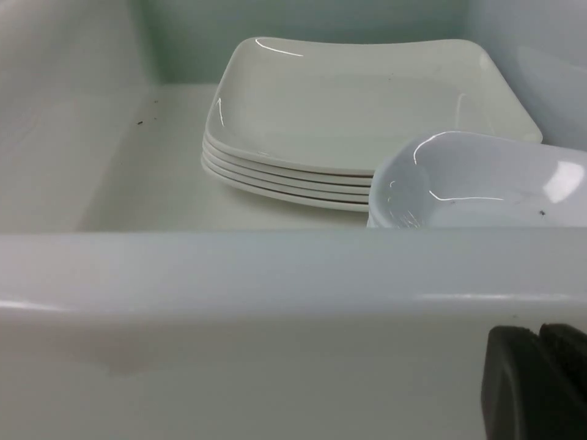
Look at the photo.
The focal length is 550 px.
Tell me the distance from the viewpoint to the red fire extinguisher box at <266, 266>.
This photo doesn't show any red fire extinguisher box.
The spot at pixel <568, 17> and the white bin at <230, 269>: distance?
About 0.360 m
Can you estimate how far the spot at pixel <117, 51> is from the spot at pixel <11, 120>?
About 0.187 m
Give the pixel coordinates of a small white dish.
<510, 184>
